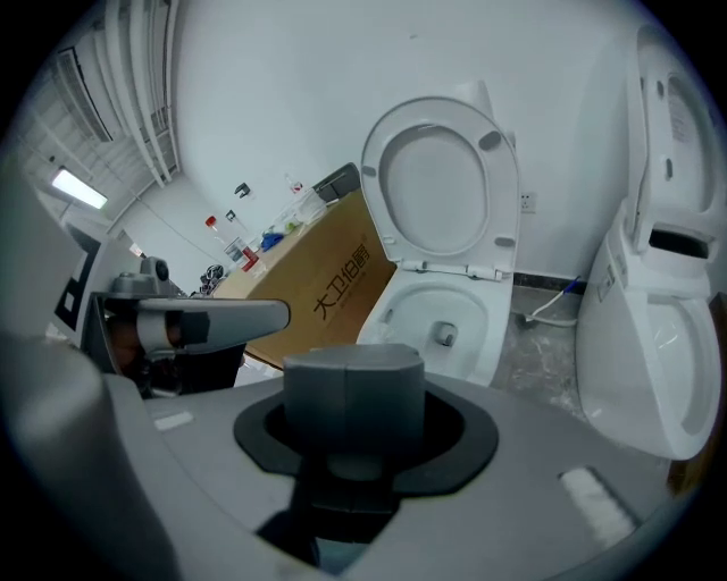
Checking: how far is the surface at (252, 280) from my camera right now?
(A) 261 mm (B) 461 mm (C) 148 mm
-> (B) 461 mm
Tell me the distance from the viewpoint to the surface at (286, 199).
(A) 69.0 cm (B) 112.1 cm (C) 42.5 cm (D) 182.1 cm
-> (B) 112.1 cm
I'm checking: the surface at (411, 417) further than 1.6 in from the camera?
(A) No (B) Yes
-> (B) Yes
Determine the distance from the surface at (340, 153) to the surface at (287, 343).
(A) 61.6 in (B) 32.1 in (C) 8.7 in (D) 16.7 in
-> (B) 32.1 in
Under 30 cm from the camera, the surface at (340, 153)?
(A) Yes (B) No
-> (B) No
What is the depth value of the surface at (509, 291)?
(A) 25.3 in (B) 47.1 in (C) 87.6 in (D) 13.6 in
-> (D) 13.6 in
